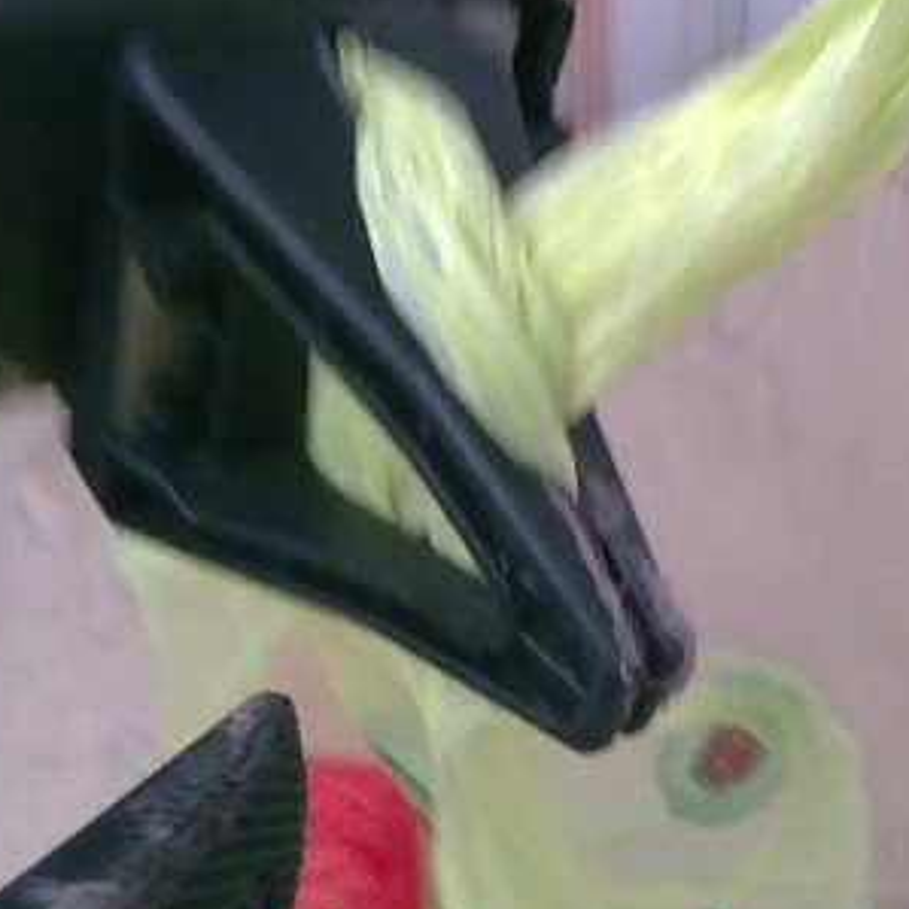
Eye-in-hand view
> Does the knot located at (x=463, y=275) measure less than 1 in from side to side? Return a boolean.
True
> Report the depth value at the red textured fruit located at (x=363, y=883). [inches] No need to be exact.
Relative to the camera, the red textured fruit located at (x=363, y=883) sits at a depth of 14 in.
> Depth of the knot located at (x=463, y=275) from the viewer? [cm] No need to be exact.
The distance between the lens and the knot located at (x=463, y=275) is 11 cm.
